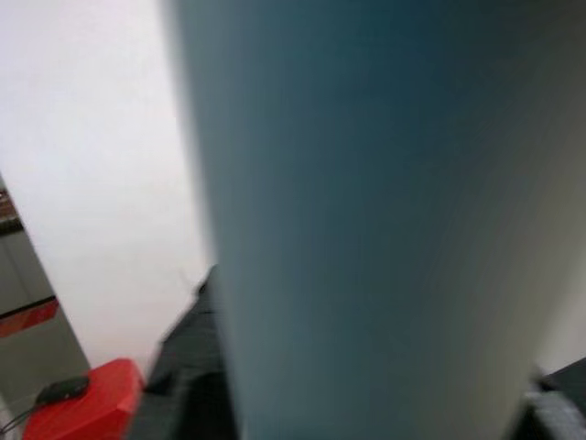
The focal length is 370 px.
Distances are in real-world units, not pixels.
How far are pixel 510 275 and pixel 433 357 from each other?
17mm

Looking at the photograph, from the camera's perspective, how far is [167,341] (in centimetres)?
7.4

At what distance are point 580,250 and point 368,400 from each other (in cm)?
4.4

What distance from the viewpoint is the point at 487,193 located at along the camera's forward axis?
4.5 centimetres

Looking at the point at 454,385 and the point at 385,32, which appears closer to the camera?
the point at 385,32

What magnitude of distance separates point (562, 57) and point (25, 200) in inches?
37.76

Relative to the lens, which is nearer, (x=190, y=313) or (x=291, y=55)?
(x=291, y=55)

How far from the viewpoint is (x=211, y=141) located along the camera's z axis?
52mm

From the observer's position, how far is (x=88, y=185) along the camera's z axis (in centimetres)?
80.9

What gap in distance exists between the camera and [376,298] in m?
0.051

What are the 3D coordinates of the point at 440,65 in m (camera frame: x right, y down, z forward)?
(0.016, -0.016, 0.039)

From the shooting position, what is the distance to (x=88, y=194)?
812 mm

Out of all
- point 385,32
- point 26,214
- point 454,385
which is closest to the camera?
point 385,32

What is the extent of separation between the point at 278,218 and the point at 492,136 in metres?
0.027

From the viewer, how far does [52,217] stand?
0.804 metres

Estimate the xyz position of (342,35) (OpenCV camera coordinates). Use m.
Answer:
(0.005, -0.019, 0.039)

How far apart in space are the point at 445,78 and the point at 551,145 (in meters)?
0.017

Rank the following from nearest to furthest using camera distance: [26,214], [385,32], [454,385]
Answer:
1. [385,32]
2. [454,385]
3. [26,214]

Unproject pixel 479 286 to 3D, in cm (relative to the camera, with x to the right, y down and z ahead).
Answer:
(2.6, 1.0, 5.2)

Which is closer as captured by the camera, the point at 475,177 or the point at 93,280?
the point at 475,177

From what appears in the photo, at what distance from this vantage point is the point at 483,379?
6.1 cm

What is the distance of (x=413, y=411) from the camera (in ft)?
0.206
